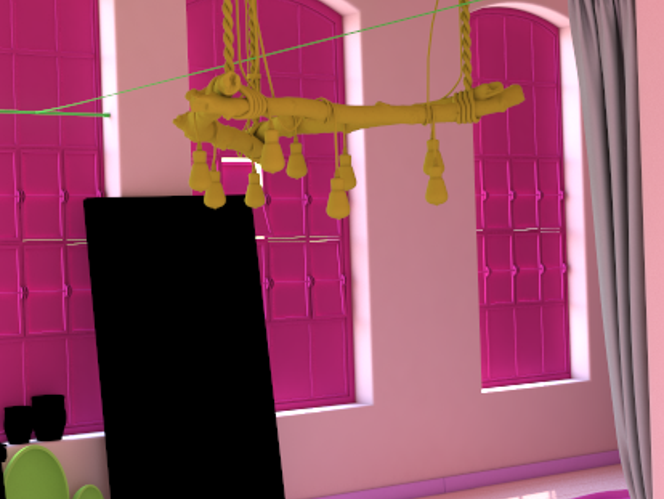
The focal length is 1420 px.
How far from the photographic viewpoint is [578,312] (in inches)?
464

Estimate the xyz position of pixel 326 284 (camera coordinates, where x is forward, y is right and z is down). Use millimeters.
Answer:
(10247, -45, 254)

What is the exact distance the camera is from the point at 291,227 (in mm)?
10065

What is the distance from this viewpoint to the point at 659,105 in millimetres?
5004

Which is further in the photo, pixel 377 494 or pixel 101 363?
pixel 377 494

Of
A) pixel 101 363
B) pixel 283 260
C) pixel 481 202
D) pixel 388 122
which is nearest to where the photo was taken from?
pixel 388 122

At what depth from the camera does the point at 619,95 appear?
5.37m

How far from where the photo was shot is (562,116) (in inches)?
467

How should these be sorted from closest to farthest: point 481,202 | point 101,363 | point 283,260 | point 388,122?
point 388,122, point 101,363, point 283,260, point 481,202

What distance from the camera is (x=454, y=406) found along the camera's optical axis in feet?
35.2

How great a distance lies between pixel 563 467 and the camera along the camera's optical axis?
37.5ft

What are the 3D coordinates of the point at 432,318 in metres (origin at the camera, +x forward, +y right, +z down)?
(10.61, 0.73, 0.51)

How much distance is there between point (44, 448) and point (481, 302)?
4201mm

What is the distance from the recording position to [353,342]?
409 inches

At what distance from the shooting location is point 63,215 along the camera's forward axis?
888 cm

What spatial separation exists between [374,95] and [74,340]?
2.91 metres

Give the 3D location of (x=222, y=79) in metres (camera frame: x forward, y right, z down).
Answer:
(5.56, -0.43, -0.67)

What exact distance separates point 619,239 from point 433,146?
1.40 m

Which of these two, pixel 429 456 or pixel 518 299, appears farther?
pixel 518 299

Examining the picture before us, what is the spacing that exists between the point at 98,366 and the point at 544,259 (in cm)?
446

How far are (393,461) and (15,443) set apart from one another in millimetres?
3030

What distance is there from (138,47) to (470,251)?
321cm

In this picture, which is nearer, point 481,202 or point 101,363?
point 101,363
